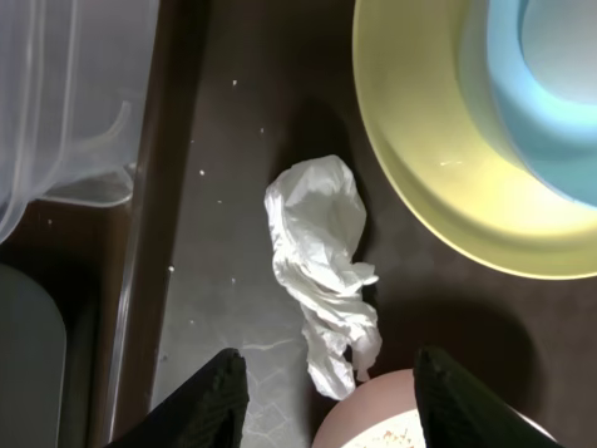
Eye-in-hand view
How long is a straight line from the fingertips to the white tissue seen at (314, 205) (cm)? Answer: 6.9 cm
